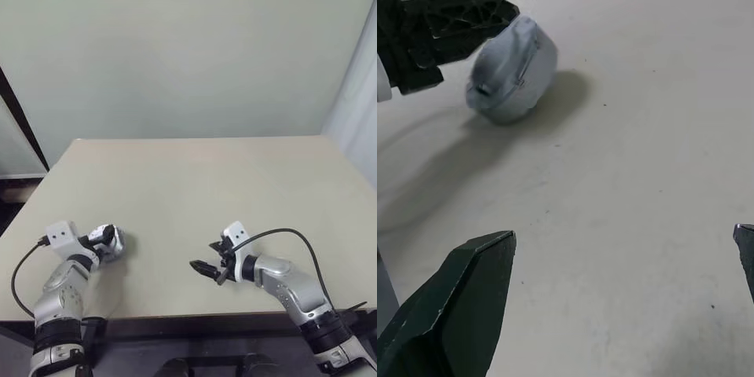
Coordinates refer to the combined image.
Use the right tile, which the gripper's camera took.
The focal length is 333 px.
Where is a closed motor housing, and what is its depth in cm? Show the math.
Position in the image: (508, 69)
Opposite edges: (482, 114), (541, 28)
Size in pixels = sqrt((541 - 482)^2 + (114 - 28)^2) = 104 px
Physical size: about 8.1 cm
Depth = focal length * physical size / size in pixels = 333 * 8.1 / 104 = 25.9 cm
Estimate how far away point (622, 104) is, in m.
0.256
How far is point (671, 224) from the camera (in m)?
0.180
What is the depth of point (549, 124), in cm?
26.5
